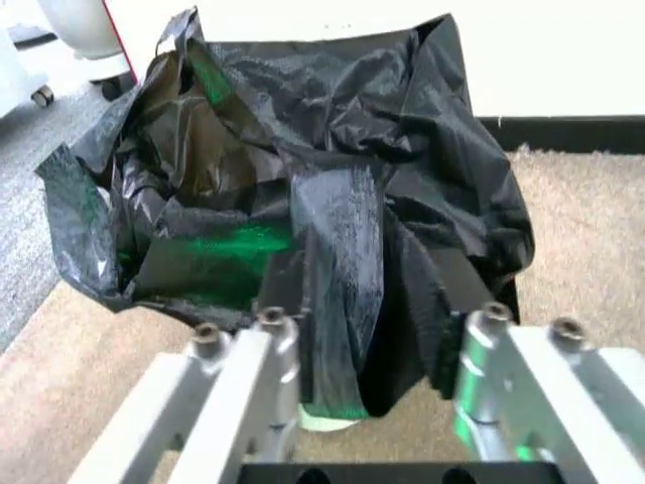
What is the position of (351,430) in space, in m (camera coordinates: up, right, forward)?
(-0.164, 0.038, 0.385)

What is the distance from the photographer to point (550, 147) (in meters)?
0.573

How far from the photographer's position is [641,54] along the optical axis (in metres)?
0.460

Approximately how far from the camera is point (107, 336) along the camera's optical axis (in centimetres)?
52.5

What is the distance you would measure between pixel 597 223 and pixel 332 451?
462 mm

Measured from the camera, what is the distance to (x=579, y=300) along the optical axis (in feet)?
1.384

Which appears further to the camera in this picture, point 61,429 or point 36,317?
point 36,317

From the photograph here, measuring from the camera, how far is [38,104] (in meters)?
1.113

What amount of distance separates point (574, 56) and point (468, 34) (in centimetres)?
15.7

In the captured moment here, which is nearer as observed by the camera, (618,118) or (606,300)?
(606,300)

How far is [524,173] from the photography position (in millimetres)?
561

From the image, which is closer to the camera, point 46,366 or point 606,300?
point 606,300

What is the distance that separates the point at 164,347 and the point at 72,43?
2.926 feet

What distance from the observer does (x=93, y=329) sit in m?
0.536

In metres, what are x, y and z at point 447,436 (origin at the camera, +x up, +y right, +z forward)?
(-0.161, 0.144, 0.363)

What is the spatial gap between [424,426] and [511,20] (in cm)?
45.5

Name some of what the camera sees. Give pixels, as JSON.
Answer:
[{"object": "bag", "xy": [334, 232]}]

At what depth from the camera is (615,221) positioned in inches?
18.81
